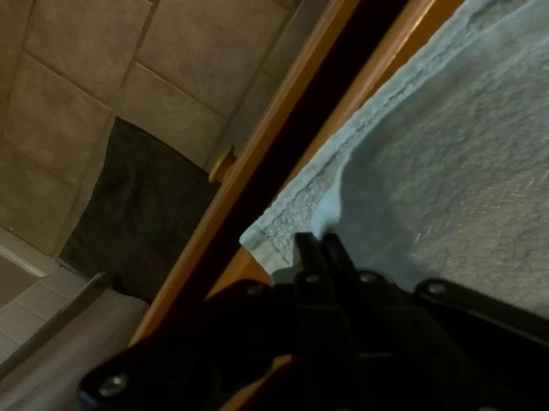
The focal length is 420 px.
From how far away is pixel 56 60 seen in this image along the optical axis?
1.17 metres

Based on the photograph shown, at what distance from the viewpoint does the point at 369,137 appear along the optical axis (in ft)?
0.64

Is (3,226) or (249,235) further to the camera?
(3,226)

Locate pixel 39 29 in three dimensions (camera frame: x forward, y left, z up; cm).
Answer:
(114.5, 66.6, 50.0)

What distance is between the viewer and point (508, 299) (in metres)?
0.21

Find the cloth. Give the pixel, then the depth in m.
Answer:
[492,188], 0.194 m

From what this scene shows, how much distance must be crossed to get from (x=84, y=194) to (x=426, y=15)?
132.8 centimetres

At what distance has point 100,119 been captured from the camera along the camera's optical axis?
121.0cm

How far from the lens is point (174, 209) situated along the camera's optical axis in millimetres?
1262

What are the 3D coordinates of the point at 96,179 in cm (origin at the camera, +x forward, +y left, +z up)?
(128.8, 56.1, 8.2)

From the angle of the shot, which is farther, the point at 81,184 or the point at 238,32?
the point at 81,184

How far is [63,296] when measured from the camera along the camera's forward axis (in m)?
1.34

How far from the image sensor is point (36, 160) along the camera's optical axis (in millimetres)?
1311

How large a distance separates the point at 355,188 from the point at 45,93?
4.225ft

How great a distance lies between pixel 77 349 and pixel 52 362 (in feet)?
0.23

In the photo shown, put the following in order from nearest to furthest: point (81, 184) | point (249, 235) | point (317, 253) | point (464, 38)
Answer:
point (317, 253), point (464, 38), point (249, 235), point (81, 184)

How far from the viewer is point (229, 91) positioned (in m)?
1.10

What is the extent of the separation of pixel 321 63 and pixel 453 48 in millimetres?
133
